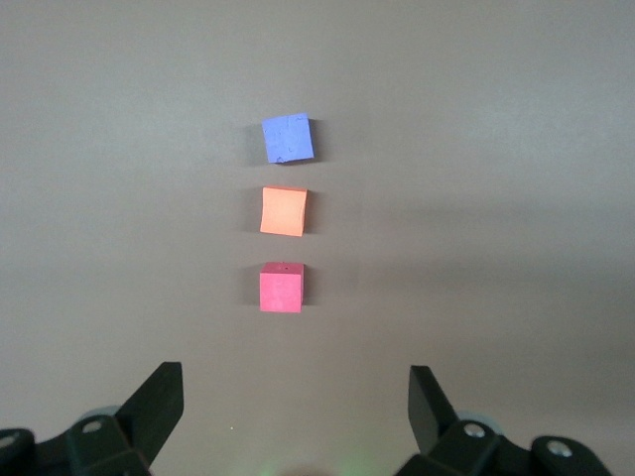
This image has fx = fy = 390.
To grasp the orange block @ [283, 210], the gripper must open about 6.0 centimeters.
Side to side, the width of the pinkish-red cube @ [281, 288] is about 6.3 centimeters.
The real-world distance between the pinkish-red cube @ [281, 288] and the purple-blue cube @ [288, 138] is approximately 21.0 centimeters.
